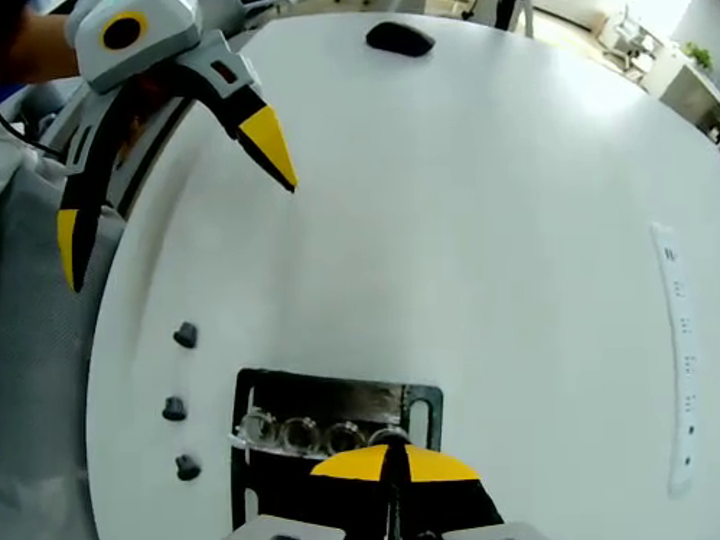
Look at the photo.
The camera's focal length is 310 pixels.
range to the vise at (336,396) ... 0.146m
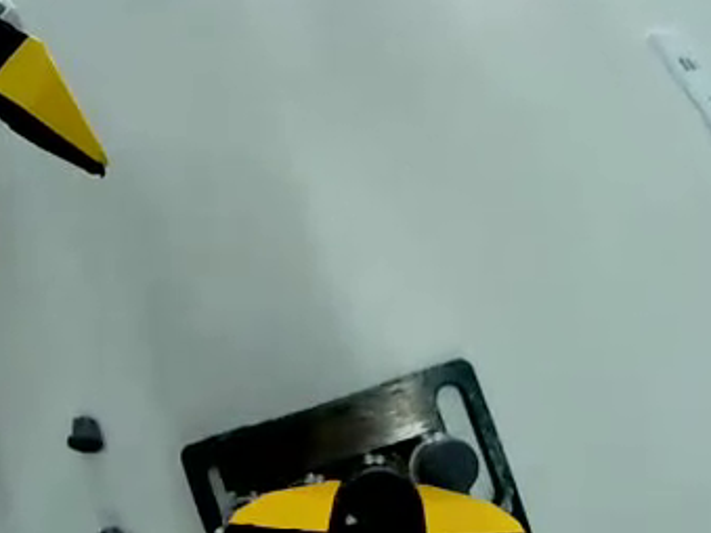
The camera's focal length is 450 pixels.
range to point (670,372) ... 0.191m
